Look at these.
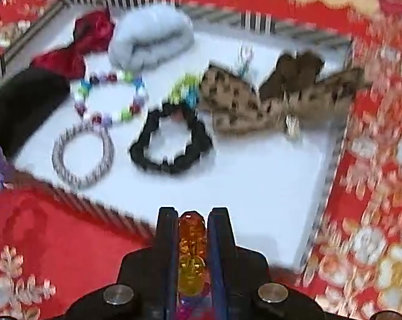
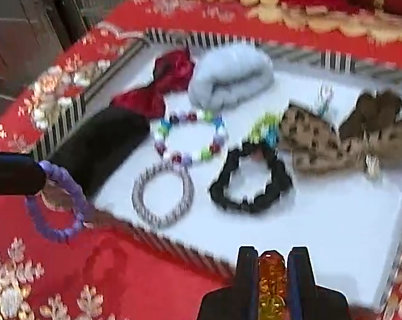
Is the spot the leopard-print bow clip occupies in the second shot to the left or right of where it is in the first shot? Right.
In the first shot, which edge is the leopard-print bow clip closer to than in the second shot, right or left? Left.
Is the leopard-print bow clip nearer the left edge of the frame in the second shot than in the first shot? No.
